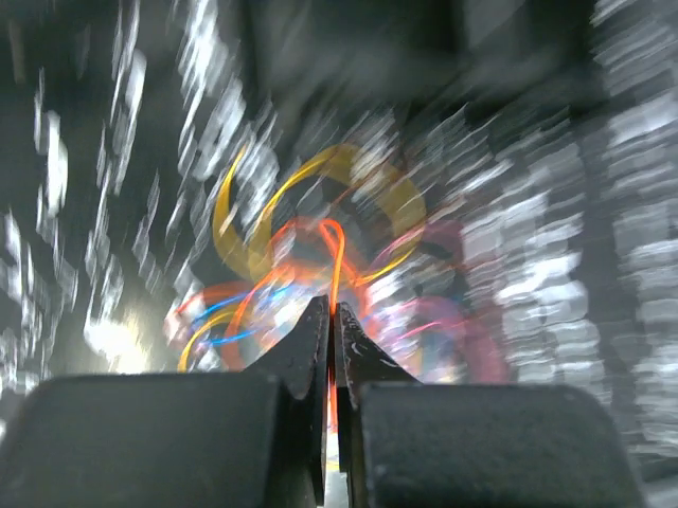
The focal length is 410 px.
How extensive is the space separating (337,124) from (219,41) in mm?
121

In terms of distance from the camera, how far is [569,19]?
40.1 cm

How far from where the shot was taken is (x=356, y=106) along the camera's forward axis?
1.003ft

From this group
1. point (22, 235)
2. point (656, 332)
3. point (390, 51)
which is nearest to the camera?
point (22, 235)

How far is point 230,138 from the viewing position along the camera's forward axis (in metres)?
0.343

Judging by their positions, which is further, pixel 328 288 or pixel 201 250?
pixel 328 288

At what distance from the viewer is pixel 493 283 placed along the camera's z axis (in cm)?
39.5

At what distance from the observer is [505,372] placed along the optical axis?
38.9cm

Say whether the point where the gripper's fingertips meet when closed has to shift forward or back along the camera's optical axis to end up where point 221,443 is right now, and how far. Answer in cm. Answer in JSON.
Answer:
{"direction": "back", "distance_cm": 11.3}

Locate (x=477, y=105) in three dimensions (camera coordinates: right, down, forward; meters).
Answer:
(0.108, -0.121, 0.326)

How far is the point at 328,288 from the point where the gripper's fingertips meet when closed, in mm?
203

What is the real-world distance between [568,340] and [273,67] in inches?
15.11

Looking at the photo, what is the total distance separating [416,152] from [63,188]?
295mm

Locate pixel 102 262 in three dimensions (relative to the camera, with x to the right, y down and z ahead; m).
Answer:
(-0.179, 0.004, 0.307)

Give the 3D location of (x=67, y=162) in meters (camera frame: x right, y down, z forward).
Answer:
(-0.206, -0.072, 0.308)

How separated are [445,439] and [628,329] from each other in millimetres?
497

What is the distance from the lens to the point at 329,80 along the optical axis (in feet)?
1.212

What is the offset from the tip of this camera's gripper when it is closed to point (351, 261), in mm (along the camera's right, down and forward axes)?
(11, -16, 210)

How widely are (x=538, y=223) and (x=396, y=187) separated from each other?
157 mm

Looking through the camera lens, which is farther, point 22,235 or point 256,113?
point 256,113

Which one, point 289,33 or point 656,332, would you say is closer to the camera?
point 289,33

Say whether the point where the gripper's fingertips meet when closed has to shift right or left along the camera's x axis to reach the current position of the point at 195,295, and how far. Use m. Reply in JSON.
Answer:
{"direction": "left", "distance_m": 0.112}

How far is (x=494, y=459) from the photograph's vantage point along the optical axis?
34mm

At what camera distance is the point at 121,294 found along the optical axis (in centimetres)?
30.9

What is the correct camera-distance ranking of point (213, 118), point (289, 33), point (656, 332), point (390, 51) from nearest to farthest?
point (213, 118)
point (289, 33)
point (390, 51)
point (656, 332)

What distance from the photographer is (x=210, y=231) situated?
0.331m

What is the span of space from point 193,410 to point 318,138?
1.147ft
